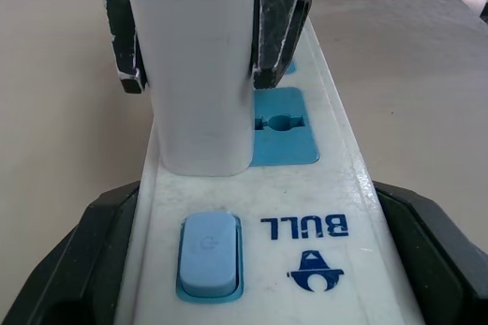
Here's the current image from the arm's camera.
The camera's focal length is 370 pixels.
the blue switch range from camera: 7.3 cm
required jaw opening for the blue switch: 1.2 cm
